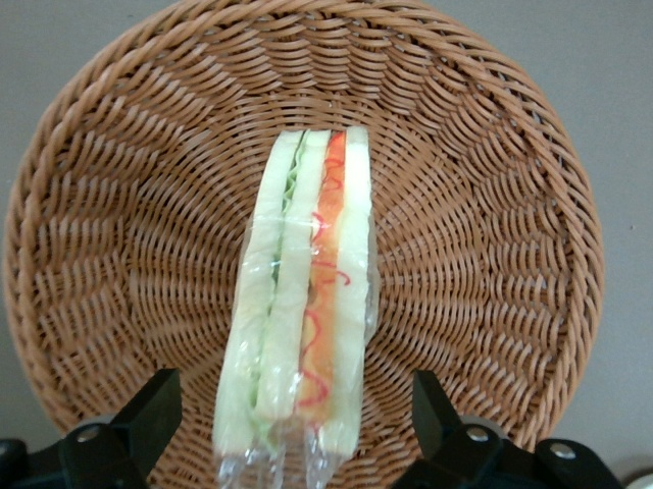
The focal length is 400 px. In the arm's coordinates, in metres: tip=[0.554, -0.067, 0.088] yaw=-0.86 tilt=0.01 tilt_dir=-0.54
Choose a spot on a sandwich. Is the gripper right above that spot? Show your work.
Sandwich: pixel (301, 317)
Where the gripper would land: (299, 376)
Offset right in the image ≈ 0.002 m
Offset up in the image ≈ 0.031 m
Image right, in the arm's axes = (cos(yaw), sin(yaw)) = (cos(-0.86), sin(-0.86)) = (0.652, -0.758)
Image up, in the arm's axes = (-sin(yaw), cos(yaw)) = (0.758, 0.652)
Move = offset right · image right + offset up · image up = 0.002 · (0.652, -0.758) + 0.031 · (0.758, 0.652) = (0.025, 0.019) m
Goal = tip + move = (0.554, -0.067) + (0.025, 0.019) = (0.579, -0.048) m
Length of the move = √(0.025² + 0.019²) = 0.031 m
Lined up (within 0.02 m)? 0.031 ≥ 0.02, so no
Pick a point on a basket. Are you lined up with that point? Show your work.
Basket: pixel (490, 204)
Where the gripper would land: (299, 376)
Offset right in the image ≈ 0.104 m
Offset up in the image ≈ 0.066 m
Image right, in the arm's axes = (cos(yaw), sin(yaw)) = (cos(-0.86), sin(-0.86)) = (0.652, -0.758)
Image up, in the arm's axes = (-sin(yaw), cos(yaw)) = (0.758, 0.652)
Move = offset right · image right + offset up · image up = 0.104 · (0.652, -0.758) + 0.066 · (0.758, 0.652) = (0.118, -0.036) m
Goal = tip + move = (0.554, -0.067) + (0.118, -0.036) = (0.672, -0.103) m
Length of the move = √(0.118² + (-0.036)²) = 0.123 m
Lined up (within 0.02 m)? 0.123 ≥ 0.02, so no
